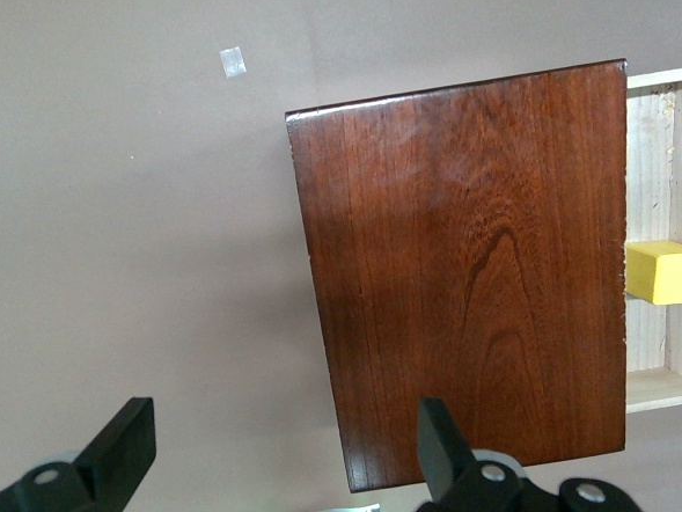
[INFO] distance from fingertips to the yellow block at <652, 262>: 41 cm
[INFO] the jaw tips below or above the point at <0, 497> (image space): above
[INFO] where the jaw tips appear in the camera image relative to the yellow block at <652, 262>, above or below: below
